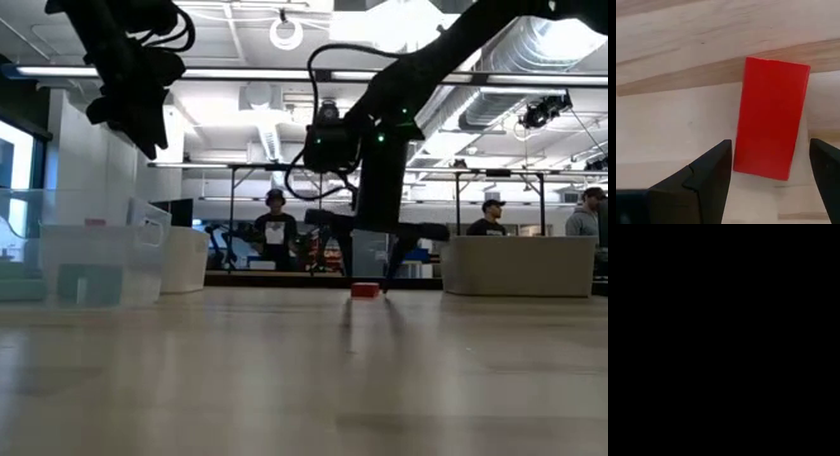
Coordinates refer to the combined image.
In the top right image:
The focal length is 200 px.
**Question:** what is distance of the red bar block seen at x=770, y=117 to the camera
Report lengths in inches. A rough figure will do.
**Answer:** ~4 inches

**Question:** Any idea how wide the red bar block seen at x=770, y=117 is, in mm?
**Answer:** ~30 millimeters

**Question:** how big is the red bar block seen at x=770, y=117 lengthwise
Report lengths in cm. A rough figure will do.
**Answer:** ~6 centimeters

